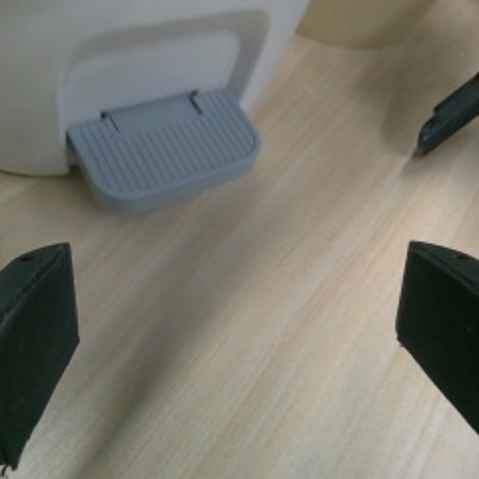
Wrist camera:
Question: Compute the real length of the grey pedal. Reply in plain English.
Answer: About 2.6 inches, I think.

